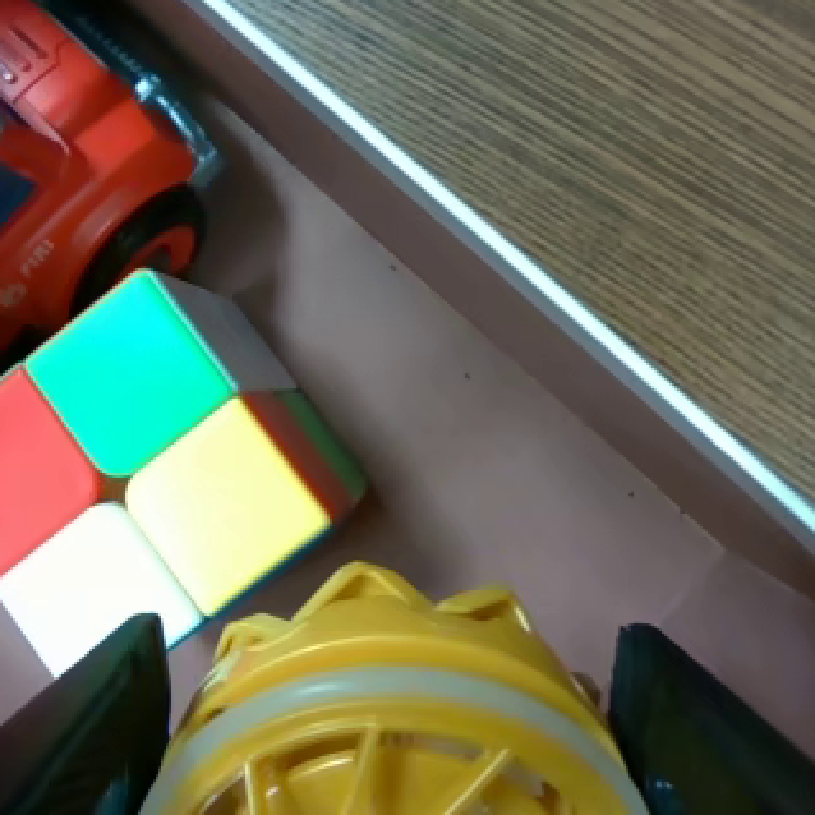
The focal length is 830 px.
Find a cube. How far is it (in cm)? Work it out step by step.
Position in the image: (90, 581)
Opposite edges: (34, 646), (156, 558)
Apparent size = √((156 − 34)² + (646 − 558)²) = 150 px
Real size ≈ 2.3 cm
Depth = focal length × real size / apparent size = 830 × 2.3 / 150 = 12.7 cm
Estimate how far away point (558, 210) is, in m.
0.175
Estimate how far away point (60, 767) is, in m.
0.064
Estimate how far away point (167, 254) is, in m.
0.159
